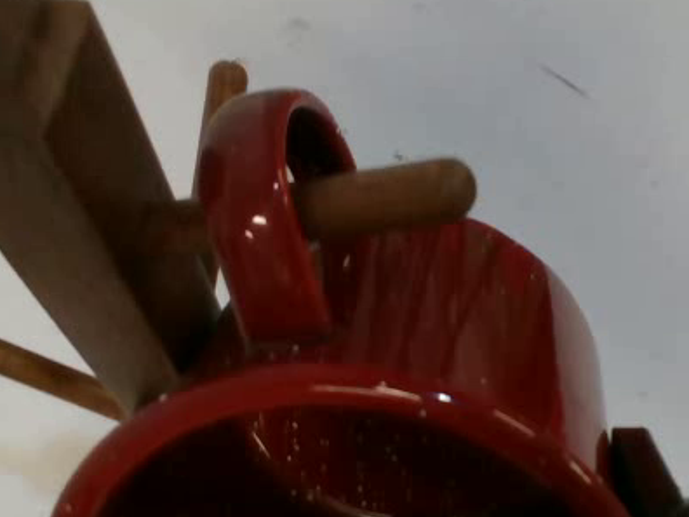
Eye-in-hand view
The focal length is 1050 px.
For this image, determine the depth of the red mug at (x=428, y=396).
4.9 in
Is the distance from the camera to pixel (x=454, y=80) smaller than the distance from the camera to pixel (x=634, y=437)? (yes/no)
no
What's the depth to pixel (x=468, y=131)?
20.9 in
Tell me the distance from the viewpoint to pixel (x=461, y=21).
22.2 in
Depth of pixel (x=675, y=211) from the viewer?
20.1 in
